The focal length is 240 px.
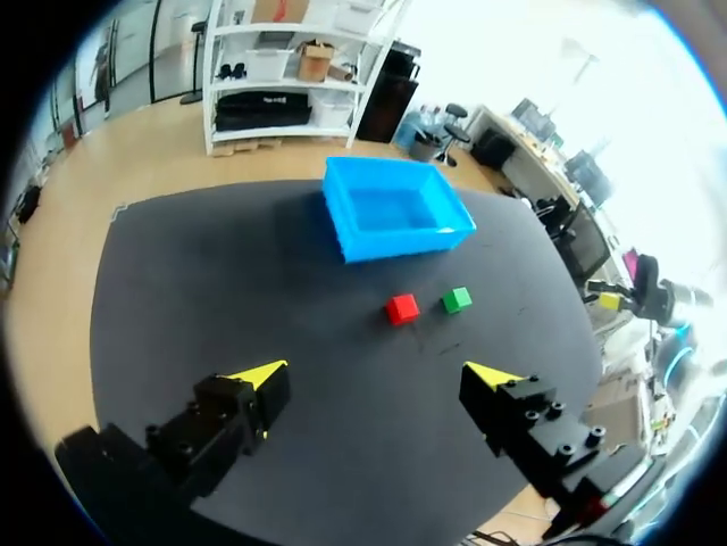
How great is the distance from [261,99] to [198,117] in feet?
3.045

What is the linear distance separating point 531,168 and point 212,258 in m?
3.213

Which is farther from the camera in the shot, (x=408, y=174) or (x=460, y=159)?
(x=460, y=159)

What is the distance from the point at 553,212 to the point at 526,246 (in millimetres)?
1645

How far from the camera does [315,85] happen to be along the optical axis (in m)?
1.124

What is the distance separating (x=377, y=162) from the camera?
0.380 m

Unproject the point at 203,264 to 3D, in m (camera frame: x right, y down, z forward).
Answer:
(-0.232, -0.019, 0.265)

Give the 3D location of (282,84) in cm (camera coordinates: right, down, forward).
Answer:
(-56.6, -118.9, 102.8)

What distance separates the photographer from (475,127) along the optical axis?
2.225 metres

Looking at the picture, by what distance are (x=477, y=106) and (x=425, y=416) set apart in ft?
9.421

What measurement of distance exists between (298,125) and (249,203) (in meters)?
1.558

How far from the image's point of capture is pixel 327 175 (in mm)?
354

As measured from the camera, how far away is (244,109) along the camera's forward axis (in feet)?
3.797

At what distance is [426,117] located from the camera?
1.813 meters

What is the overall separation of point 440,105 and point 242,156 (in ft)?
6.160

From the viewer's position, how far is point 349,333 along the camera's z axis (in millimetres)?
294

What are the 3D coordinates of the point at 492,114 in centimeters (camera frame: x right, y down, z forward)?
(128.2, -177.9, 191.1)

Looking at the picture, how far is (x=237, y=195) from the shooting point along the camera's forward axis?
340 millimetres

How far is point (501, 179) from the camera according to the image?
256.6 centimetres

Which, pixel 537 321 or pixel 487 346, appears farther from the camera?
pixel 537 321

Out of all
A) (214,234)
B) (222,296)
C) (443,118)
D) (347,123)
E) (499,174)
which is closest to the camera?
(222,296)

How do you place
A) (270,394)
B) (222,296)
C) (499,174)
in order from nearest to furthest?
(270,394) → (222,296) → (499,174)

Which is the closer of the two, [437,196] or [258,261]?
[258,261]
